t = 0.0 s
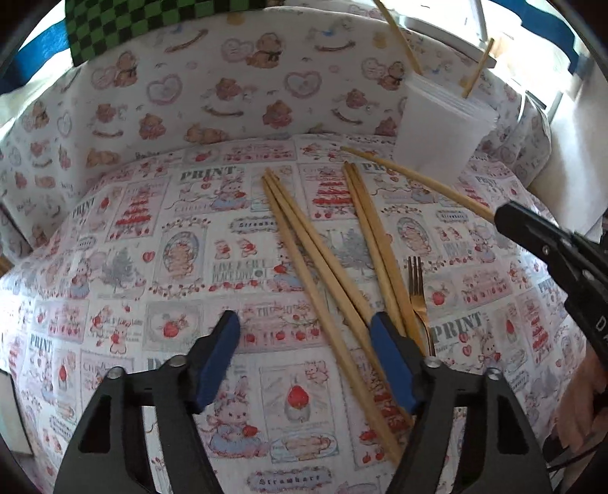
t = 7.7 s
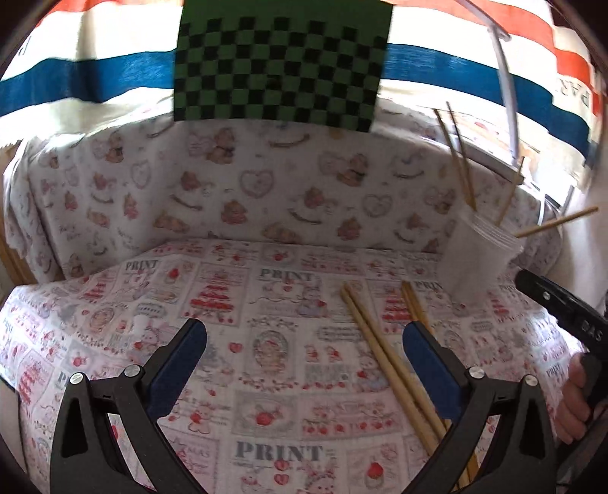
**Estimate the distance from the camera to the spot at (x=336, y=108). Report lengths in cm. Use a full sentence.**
In this image, the depth of the spot at (x=336, y=108) is roughly 16 centimetres.

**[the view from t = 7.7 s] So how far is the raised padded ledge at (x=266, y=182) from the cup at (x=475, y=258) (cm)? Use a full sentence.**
The 3D distance between the raised padded ledge at (x=266, y=182) and the cup at (x=475, y=258) comes to 23 centimetres.

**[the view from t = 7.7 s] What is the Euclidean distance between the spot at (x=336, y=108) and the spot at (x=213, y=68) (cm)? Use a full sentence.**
A straight line from the spot at (x=336, y=108) to the spot at (x=213, y=68) would be 10 centimetres long.

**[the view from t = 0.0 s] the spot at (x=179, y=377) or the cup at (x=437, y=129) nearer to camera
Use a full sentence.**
Between the cup at (x=437, y=129) and the spot at (x=179, y=377), the nearer to the camera turns out to be the spot at (x=179, y=377).

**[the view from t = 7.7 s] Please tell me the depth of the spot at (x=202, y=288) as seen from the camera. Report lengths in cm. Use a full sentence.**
The estimated depth of the spot at (x=202, y=288) from the camera is 20 centimetres.

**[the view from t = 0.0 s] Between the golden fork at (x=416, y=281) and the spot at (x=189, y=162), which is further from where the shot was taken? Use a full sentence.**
From the camera's viewpoint, the farther of the spot at (x=189, y=162) and the golden fork at (x=416, y=281) is the spot at (x=189, y=162).

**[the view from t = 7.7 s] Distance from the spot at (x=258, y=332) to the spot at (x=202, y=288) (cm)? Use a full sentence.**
As the crow flies, the spot at (x=202, y=288) to the spot at (x=258, y=332) is 7 centimetres.

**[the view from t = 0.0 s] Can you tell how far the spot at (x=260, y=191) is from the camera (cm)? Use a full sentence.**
The z-distance from the camera to the spot at (x=260, y=191) is 18 centimetres.

